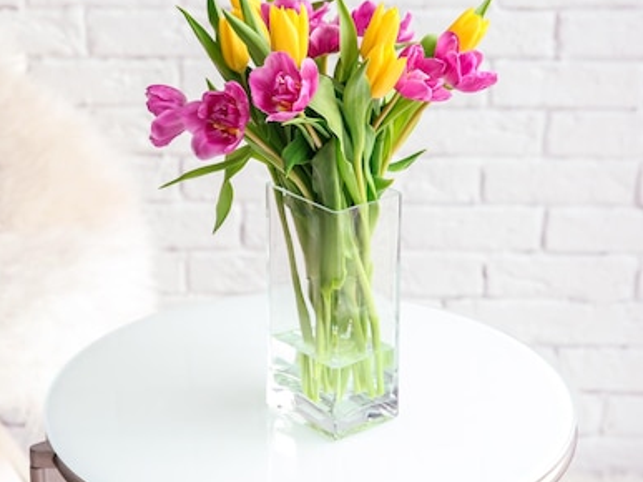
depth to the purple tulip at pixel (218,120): 1.5 m
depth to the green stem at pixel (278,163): 1.6 m
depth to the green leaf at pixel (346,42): 1.5 m
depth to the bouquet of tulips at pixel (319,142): 1.5 m
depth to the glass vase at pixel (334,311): 1.6 m
